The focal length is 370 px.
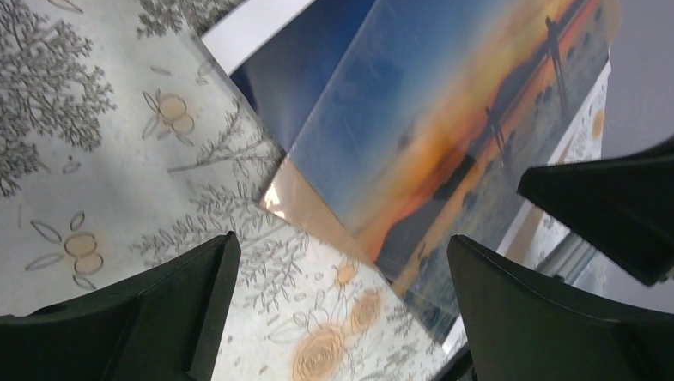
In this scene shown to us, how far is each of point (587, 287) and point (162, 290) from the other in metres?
0.661

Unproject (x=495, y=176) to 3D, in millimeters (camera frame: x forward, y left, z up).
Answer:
(311, -136, 12)

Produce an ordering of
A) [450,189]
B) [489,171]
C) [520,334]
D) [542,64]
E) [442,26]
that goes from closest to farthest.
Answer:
[520,334], [442,26], [450,189], [489,171], [542,64]

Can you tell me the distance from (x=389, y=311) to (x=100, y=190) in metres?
0.195

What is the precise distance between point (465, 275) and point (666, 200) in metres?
0.132

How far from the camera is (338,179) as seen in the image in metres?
0.201

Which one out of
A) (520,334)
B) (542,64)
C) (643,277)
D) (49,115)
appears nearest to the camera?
(520,334)

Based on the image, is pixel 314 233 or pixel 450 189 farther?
pixel 450 189

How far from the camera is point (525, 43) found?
300 mm

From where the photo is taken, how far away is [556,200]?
20.4 centimetres

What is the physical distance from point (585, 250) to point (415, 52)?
473mm

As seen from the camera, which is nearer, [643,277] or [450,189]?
[643,277]

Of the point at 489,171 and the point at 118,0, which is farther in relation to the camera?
the point at 489,171

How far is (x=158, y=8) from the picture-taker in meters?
0.138

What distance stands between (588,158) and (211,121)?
1.616 ft

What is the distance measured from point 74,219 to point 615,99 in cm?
65.5

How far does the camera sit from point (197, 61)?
0.492 feet

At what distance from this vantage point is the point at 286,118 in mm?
173

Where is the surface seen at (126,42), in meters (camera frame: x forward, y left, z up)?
(0.134, 0.075, 0.053)

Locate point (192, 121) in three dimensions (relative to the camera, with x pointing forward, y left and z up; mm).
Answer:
(153, 59, 28)

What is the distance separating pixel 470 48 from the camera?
25.4 cm

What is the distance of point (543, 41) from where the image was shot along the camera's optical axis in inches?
12.66

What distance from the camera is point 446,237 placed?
28.1 cm
